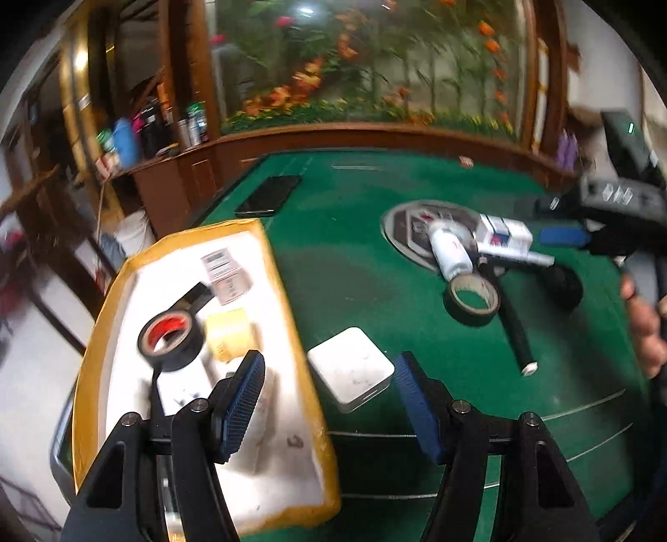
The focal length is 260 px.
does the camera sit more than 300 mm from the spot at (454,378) Nope
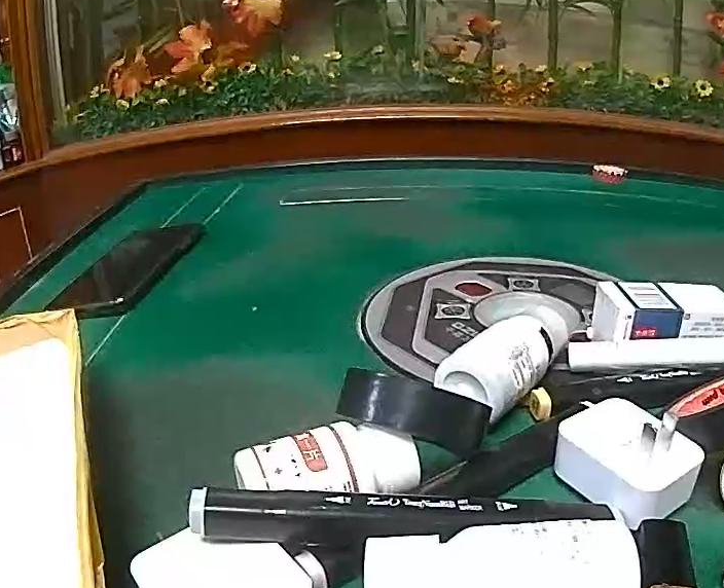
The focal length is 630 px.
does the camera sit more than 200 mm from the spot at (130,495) Yep
